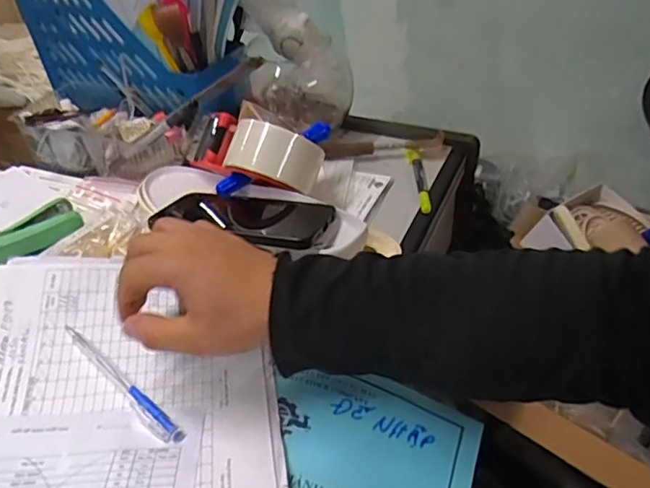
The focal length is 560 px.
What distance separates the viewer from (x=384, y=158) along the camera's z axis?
2.201 ft

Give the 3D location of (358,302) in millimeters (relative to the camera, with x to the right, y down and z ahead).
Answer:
(21, 36, 350)

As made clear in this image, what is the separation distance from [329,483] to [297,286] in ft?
0.433

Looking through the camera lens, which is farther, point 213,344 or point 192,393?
point 192,393

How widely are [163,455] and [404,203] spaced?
1.408 ft

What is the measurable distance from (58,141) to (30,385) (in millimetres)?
329

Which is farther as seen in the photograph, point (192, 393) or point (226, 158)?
point (226, 158)

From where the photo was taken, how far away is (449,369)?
1.162 feet

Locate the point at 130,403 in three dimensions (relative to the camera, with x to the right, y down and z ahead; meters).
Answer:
(-0.137, 0.112, 0.400)

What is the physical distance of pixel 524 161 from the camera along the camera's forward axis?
1317 millimetres

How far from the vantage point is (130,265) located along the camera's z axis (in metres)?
0.377

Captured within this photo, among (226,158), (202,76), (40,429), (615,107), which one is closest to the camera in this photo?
(40,429)

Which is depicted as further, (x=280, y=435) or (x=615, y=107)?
(x=615, y=107)

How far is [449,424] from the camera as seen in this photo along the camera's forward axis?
41.6 cm

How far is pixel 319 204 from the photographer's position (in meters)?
0.522

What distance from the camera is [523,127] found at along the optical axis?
4.371 ft

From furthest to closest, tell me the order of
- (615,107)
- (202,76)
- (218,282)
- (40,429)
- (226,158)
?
(615,107) → (202,76) → (226,158) → (40,429) → (218,282)

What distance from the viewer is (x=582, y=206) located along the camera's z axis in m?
1.130

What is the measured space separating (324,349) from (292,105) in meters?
0.380

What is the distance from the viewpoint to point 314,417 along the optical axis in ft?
1.316

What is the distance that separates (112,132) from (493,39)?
41.56 inches

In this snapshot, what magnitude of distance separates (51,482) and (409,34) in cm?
120.7

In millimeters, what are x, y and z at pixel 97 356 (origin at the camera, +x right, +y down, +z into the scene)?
(-171, 84, 427)
